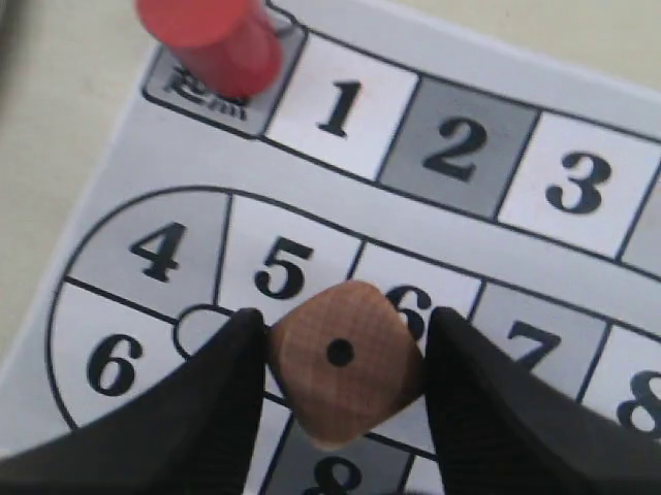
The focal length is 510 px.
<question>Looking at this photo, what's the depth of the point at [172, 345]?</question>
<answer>192 mm.</answer>
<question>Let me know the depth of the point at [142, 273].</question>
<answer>195 mm.</answer>
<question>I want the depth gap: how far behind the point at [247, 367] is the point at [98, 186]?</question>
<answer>105 mm.</answer>
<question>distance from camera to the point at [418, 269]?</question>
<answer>188 mm.</answer>
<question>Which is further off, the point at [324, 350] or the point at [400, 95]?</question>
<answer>The point at [400, 95].</answer>
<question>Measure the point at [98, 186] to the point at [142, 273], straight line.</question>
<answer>39 mm.</answer>
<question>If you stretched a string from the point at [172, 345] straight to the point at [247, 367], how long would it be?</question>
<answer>109 mm.</answer>
